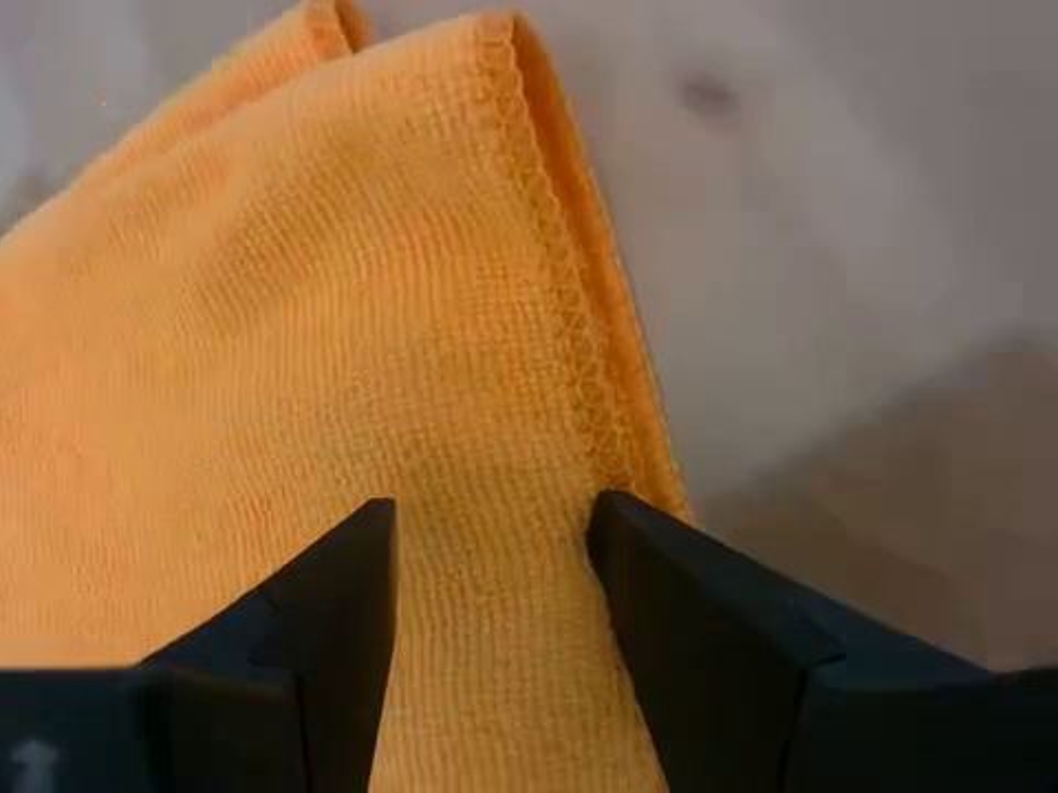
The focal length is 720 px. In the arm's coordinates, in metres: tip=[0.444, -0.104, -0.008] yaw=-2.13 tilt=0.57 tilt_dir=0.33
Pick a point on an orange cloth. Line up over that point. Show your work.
Orange cloth: at (303, 322)
Spot straight below the gripper: (513, 520)
Offset right in the picture ~ -0.037 m
Offset up in the picture ~ 0.035 m
Picture right, in the arm's axes = (cos(yaw), sin(yaw)) = (cos(-2.13), sin(-2.13)) = (-0.531, -0.848)
Picture up, in the arm's axes = (-sin(yaw), cos(yaw)) = (0.848, -0.531)
Move = offset right * picture right + offset up * picture up = -0.037 * (-0.531, -0.848) + 0.035 * (0.848, -0.531) = (0.049, 0.013) m
Target = tip + move = (0.444, -0.104) + (0.049, 0.013) = (0.493, -0.091) m
Length of the move = sqrt(0.049**2 + 0.013**2) = 0.051 m
Lined up already (within 0.02 m)? 0.051 >= 0.02, so no
